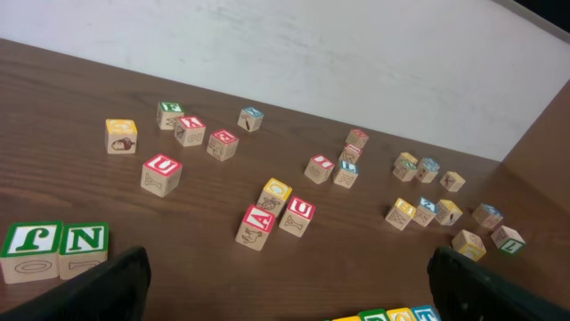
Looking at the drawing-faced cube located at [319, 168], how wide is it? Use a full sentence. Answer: The estimated width of the drawing-faced cube located at [319, 168] is 1.4 inches.
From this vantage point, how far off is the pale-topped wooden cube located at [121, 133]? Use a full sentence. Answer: Looking through the camera, the pale-topped wooden cube located at [121, 133] is about 13.1 inches away.
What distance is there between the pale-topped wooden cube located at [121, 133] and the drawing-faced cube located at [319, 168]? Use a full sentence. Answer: From the pale-topped wooden cube located at [121, 133] to the drawing-faced cube located at [319, 168] it is 10.4 inches.
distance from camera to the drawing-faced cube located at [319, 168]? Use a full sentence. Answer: In camera coordinates, the drawing-faced cube located at [319, 168] has a depth of 17.2 inches.
